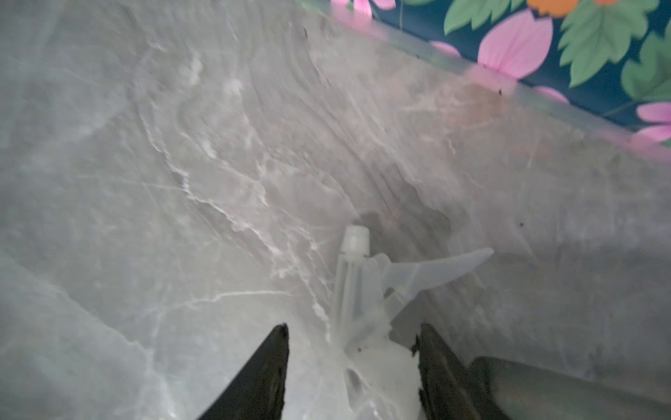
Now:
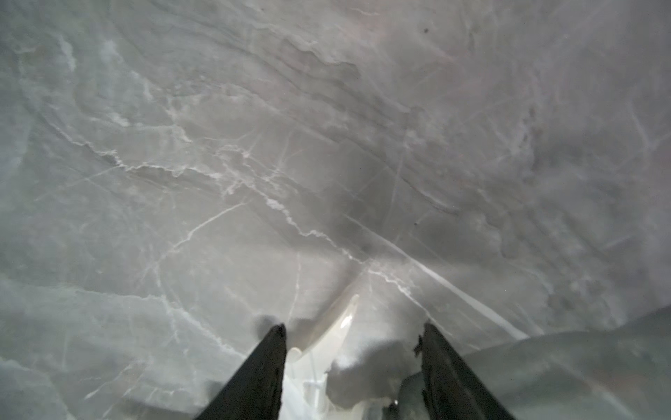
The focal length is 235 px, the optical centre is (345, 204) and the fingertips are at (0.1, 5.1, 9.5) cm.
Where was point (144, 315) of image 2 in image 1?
[117, 362]
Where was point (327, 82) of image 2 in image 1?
[418, 221]
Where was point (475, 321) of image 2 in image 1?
out of view
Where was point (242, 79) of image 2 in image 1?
[341, 177]
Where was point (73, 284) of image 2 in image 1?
[60, 283]
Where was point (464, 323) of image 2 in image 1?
out of view
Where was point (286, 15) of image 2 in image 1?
[403, 145]
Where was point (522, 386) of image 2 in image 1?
out of view
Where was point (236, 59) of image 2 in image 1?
[344, 157]
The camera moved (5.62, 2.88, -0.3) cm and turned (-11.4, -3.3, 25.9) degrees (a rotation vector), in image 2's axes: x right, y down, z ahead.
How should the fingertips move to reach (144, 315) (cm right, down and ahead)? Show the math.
Match in image 1: (117, 362)
Lens distortion: small
With the camera's turn undone = (117, 362) rotated by (11.4, 3.3, -25.9) degrees = (234, 362)
Shift in x = 234 - 144 = 90 px
Pixels from centre = 234 - 345 = -111 px
Depth = (focal length · move right - pixels from centre · move ahead) / shift = (235 · 5.62 - (-111) · (-0.3)) / 90 = (1320.7 - 33.3) / 90 = 1287.4 / 90 = 14.3 cm
Right of the camera ≈ -12.4 cm
Down from the camera ≈ 6.3 cm
Offset = (right, down, depth) - fingertips = (-12.4, 6.3, 14.3) - (0.1, 5.1, 9.5) = (-12.5, 1.2, 4.8) cm
Between the fingers? no
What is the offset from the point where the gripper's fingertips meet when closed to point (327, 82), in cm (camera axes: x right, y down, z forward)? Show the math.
Match in image 1: (418, 221)
Lens distortion: small
With the camera's turn undone = (418, 221) rotated by (11.4, 3.3, -25.9) degrees = (424, 137)
Shift in x = 424 - 327 = 97 px
Pixels from centre = 424 - 345 = 79 px
Depth = (focal length · move right - pixels from centre · move ahead) / shift = (235 · 5.62 - 79 · (-0.3)) / 97 = (1320.7 - (-23.7)) / 97 = 1344.4 / 97 = 13.9 cm
Right of the camera ≈ -1.1 cm
Down from the camera ≈ -6.7 cm
Offset = (right, down, depth) - fingertips = (-1.1, -6.7, 13.9) - (0.1, 5.1, 9.5) = (-1.2, -11.8, 4.4) cm
Between the fingers? no
